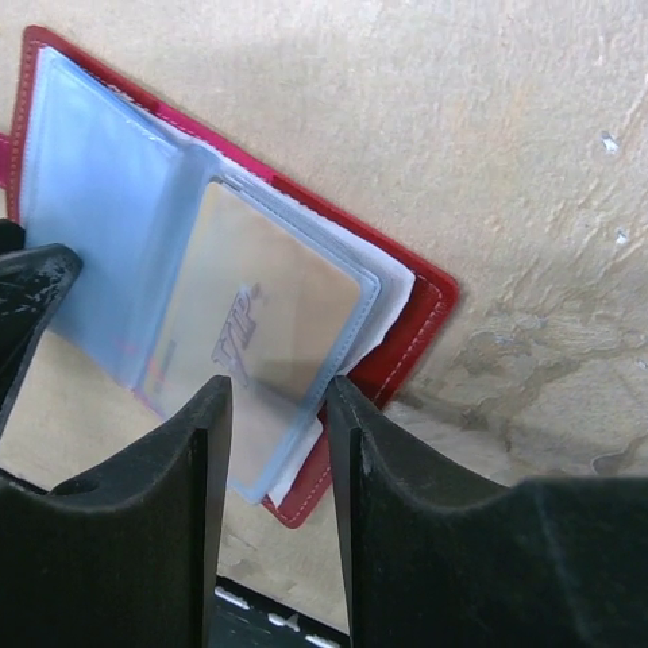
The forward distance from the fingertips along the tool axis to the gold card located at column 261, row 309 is 2.0 cm.
